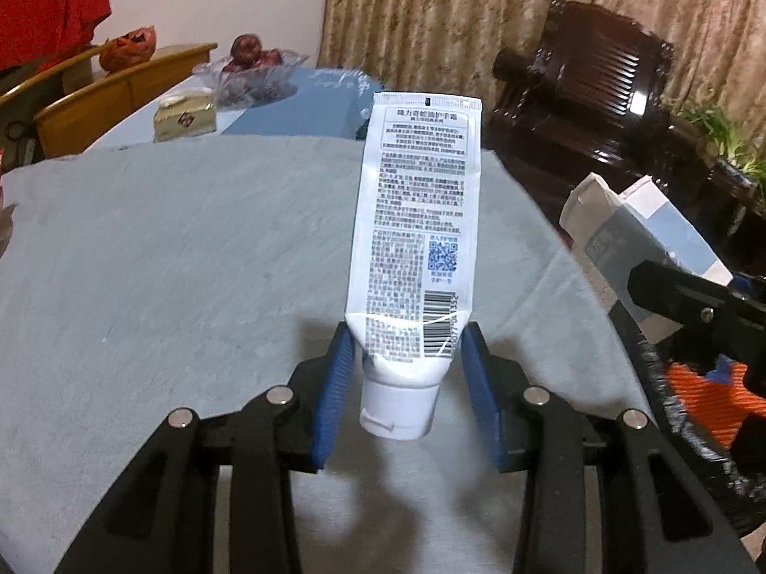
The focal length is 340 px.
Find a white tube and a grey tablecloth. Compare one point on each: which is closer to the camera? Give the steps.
White tube: at (418, 213), depth ≈ 12.5 cm
Grey tablecloth: at (157, 246), depth ≈ 28.4 cm
Depths: 12.5 < 28.4
Closer: white tube
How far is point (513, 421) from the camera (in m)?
0.071
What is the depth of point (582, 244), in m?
0.136
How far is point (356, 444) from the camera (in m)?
0.186
